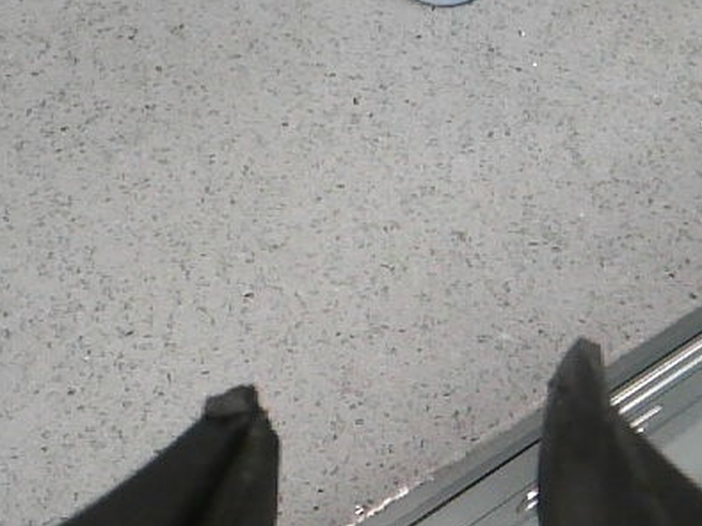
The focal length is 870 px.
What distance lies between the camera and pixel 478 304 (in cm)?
34.4

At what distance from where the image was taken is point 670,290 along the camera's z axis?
34.2 centimetres

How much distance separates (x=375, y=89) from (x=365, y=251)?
0.082 meters

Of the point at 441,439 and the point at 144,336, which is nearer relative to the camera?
the point at 441,439

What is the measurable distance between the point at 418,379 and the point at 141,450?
0.341 ft

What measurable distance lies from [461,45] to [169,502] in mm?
345

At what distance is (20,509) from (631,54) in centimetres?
31.5

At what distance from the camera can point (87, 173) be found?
0.379m

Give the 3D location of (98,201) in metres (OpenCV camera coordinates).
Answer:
(-0.104, -0.026, 0.373)

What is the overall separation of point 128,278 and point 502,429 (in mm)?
158

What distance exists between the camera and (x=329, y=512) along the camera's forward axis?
31.1 cm

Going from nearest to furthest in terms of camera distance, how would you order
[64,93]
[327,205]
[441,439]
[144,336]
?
1. [441,439]
2. [144,336]
3. [327,205]
4. [64,93]

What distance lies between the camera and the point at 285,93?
15.52 inches

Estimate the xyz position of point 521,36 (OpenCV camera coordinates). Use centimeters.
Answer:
(8.0, -10.6, 40.3)

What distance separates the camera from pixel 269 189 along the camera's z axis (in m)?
0.373

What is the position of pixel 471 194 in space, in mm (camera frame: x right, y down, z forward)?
(51, -29, 367)

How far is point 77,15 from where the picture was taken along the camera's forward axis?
0.419m

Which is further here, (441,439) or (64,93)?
(64,93)

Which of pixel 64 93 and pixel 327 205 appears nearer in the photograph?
pixel 327 205

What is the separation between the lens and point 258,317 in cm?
34.6

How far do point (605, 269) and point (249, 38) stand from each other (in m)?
0.194

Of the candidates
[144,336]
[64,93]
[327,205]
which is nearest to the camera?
[144,336]

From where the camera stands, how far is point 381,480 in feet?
1.035
